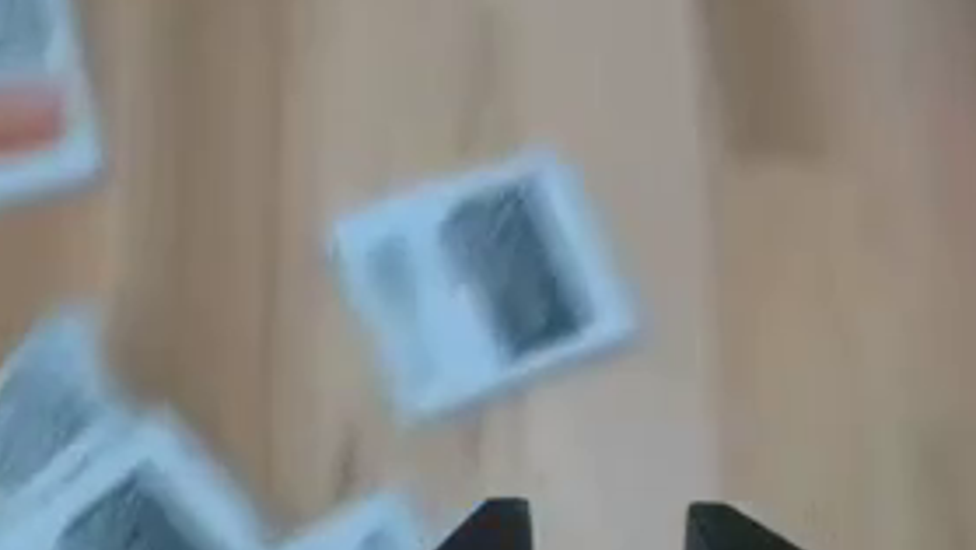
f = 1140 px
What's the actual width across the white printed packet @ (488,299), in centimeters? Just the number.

5.6

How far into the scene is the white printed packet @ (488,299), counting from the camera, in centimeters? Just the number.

25.1

